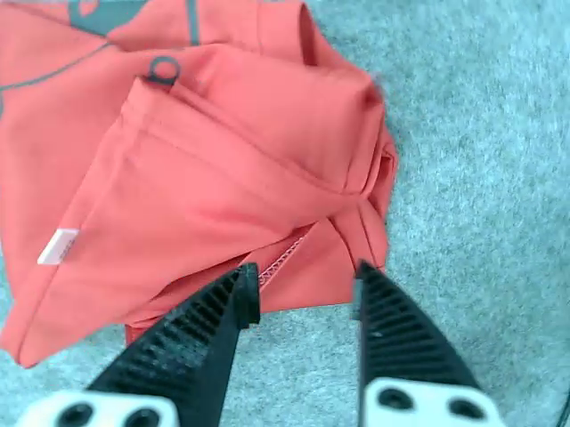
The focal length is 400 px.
**Question:** Looking at this photo, what's the depth of the spot at x=391, y=355?
[A] 41 mm
[B] 182 mm
[C] 87 mm
**Answer:** C

**Question:** Which one is less deep in the scene, the spot at x=224, y=214 or the spot at x=244, y=275?
[A] the spot at x=224, y=214
[B] the spot at x=244, y=275
**Answer:** B

**Question:** Depth reading at the spot at x=168, y=326?
[A] 181 mm
[B] 98 mm
**Answer:** B

